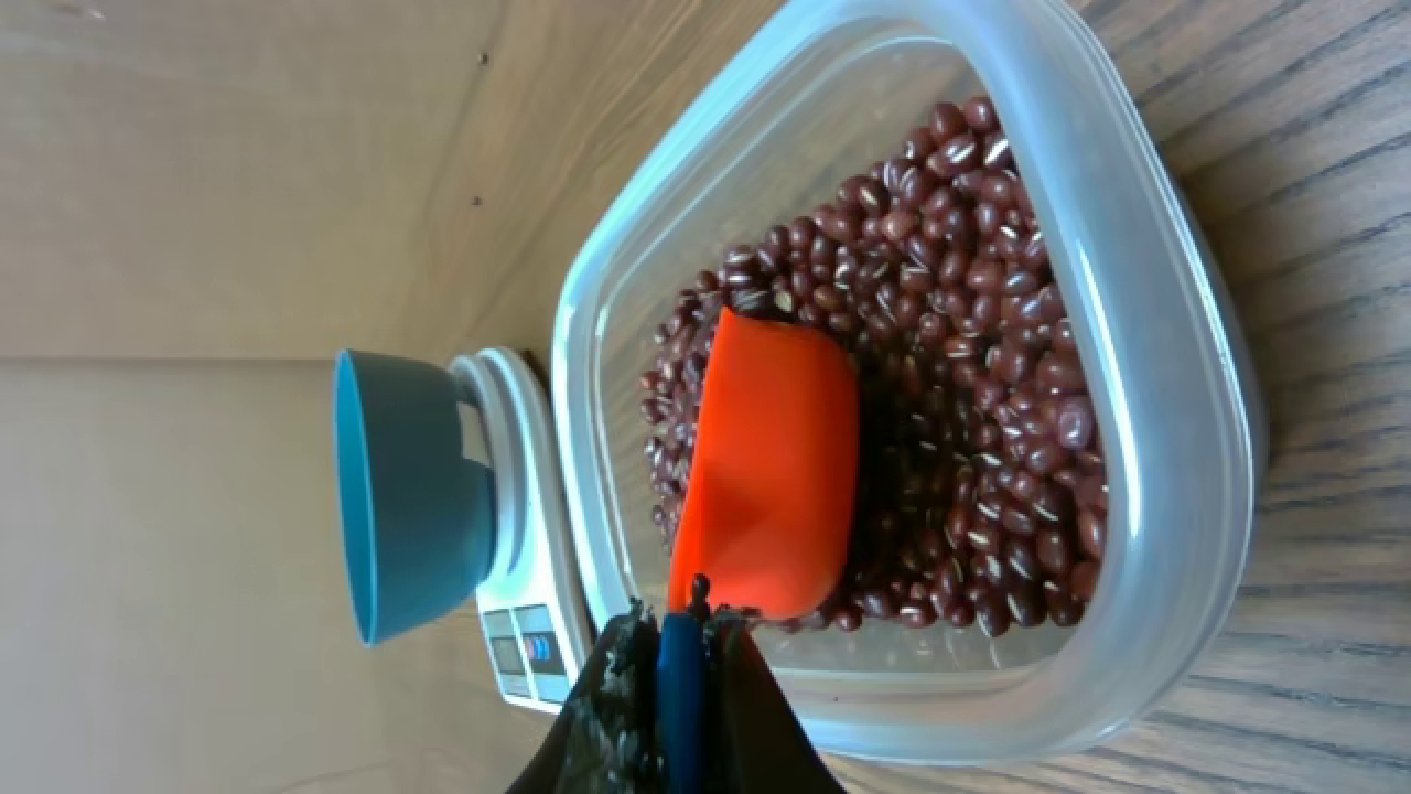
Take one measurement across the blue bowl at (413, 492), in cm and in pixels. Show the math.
Real span: about 13.8 cm
Edges: (404, 361), (428, 620)
Apparent span = sqrt((428 - 404)^2 + (620 - 361)^2) = 260 px
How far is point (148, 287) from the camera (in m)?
0.759
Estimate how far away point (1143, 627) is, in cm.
7.5
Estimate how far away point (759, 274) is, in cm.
17.5
